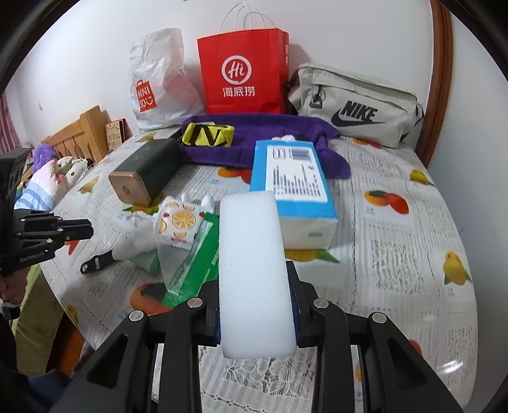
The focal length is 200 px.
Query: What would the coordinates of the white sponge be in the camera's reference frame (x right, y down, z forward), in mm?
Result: -1, 34, 79
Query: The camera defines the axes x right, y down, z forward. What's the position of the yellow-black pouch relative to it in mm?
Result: -127, -174, 378
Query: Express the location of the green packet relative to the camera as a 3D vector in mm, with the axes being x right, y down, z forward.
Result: -60, 53, 186
